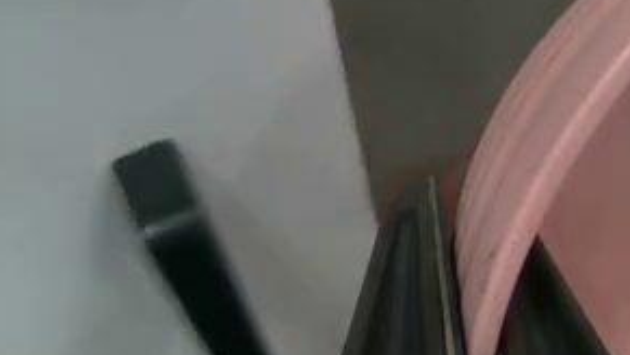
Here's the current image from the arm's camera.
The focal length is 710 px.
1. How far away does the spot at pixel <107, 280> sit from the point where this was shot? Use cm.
15.3
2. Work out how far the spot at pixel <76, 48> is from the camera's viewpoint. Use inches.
4.8
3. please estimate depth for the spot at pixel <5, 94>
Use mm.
122
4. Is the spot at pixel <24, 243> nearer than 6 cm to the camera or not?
no
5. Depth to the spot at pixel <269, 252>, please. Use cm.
17.0
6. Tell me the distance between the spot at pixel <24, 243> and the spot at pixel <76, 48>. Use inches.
1.6
